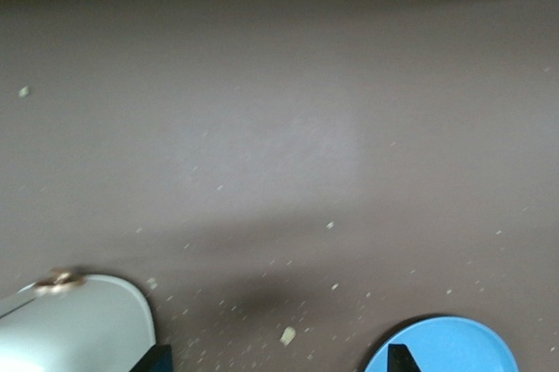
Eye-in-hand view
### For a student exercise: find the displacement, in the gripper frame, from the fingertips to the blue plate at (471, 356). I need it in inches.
Right by 8.2 inches, down by 5.2 inches and forward by 10.2 inches.

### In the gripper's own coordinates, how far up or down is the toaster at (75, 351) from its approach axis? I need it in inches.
Down by 1.5 inches.

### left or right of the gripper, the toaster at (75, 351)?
Left.

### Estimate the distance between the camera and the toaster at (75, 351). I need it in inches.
Approximately 9.6 inches.

